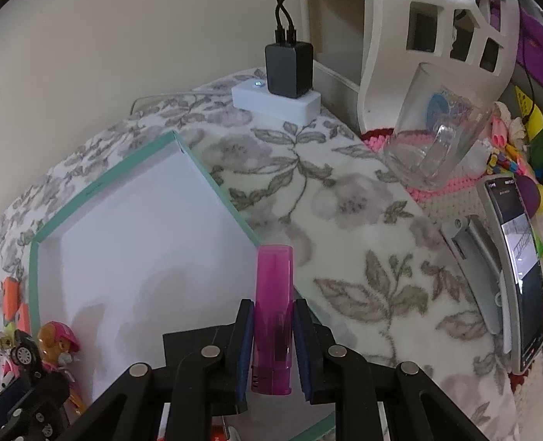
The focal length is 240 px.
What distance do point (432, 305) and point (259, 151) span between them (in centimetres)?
21.7

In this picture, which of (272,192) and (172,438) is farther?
(272,192)

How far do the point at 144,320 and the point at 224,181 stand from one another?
14.4cm

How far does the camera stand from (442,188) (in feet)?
0.702

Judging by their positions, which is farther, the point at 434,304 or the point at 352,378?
the point at 434,304

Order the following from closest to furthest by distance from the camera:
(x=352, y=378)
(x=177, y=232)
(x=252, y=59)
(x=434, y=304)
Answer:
(x=352, y=378) → (x=434, y=304) → (x=177, y=232) → (x=252, y=59)

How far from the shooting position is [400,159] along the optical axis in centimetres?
22.6

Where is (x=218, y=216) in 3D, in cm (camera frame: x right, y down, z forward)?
(-4.5, -0.4, 19.8)

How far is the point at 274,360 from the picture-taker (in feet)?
0.333

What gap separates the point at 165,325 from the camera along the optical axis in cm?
14.9

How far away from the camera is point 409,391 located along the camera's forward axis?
0.157 ft

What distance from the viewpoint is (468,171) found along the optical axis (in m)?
0.230

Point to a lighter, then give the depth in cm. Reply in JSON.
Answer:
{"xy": [272, 312], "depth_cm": 11.0}

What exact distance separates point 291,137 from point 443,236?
18.8 centimetres

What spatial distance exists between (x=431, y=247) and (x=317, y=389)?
16.4 centimetres

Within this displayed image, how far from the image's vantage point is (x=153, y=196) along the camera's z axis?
8.78 inches

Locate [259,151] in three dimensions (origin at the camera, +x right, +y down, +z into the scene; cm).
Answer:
(-1.3, -7.3, 24.7)

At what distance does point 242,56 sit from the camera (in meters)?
0.396
